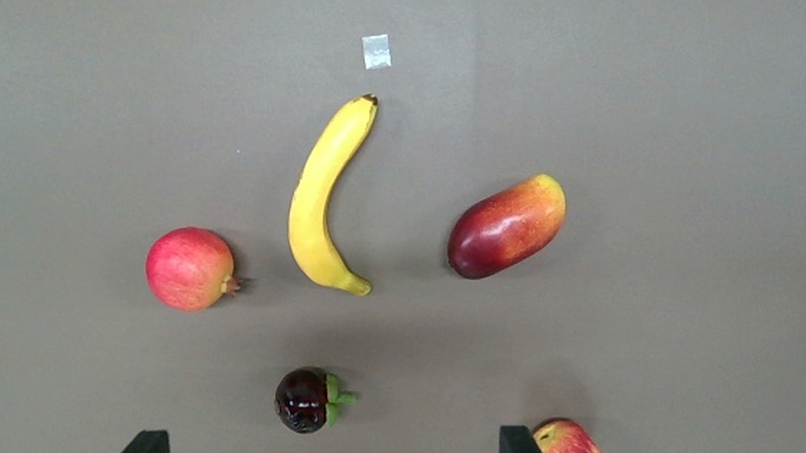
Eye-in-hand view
In this photo, which edge of the oblong red-yellow fruit at <511, 224> faces toward the yellow banana: left or right?
Answer:
left
Would pushing the oblong red-yellow fruit at <511, 224> away from the yellow banana send it rightward in this image?
Answer:
yes
